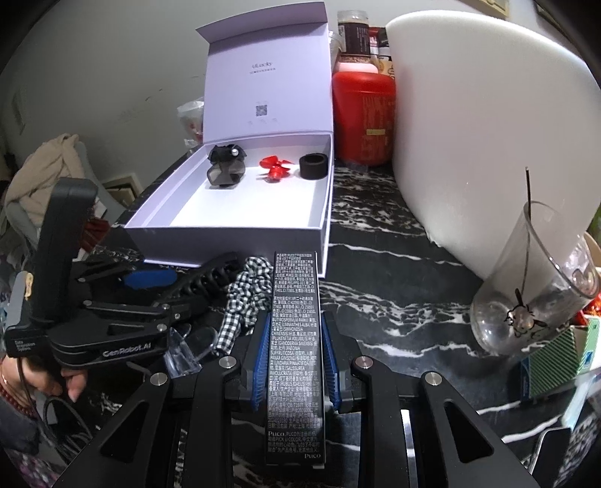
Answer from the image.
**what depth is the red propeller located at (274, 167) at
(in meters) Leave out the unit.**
0.32

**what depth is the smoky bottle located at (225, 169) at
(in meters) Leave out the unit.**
0.31

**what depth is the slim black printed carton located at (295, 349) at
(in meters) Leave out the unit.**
0.10

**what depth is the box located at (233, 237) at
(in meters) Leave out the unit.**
0.19

